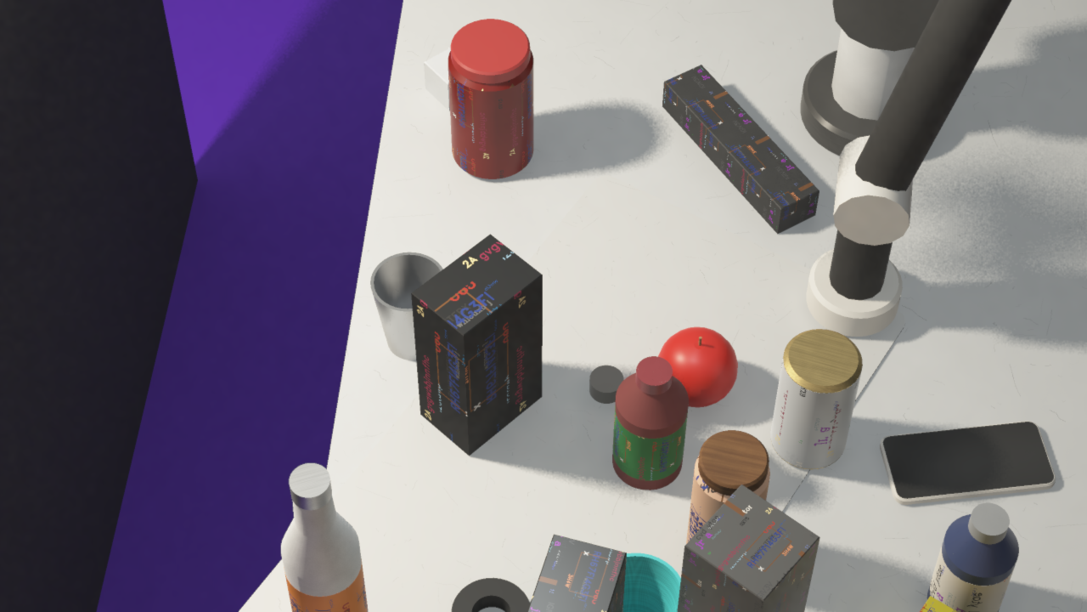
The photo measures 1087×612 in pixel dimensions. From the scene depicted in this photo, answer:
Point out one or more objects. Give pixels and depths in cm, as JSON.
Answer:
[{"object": "can", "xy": [815, 398], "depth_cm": 167.0}, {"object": "bottle", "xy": [321, 549], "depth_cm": 151.3}]

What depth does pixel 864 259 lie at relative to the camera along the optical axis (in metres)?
1.783

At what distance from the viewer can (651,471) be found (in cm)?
172.0

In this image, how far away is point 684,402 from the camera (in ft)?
5.517

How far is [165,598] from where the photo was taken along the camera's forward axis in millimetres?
2425

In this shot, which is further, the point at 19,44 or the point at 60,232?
the point at 60,232

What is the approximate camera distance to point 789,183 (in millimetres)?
1916

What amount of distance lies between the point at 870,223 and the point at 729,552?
0.380m

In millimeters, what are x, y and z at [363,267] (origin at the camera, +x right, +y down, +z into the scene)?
(-169, -36, 1898)

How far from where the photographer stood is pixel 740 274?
1892 millimetres

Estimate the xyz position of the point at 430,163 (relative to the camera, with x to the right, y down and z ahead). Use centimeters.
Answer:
(-11.1, -13.9, 197.9)

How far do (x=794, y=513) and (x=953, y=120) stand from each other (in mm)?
501

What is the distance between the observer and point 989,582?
159.8 cm

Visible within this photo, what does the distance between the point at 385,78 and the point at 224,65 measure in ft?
0.787

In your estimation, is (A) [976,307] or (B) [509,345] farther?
(A) [976,307]

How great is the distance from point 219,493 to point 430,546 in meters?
0.867

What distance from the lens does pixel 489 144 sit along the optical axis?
1920 millimetres

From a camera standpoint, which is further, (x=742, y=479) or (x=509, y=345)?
(x=509, y=345)
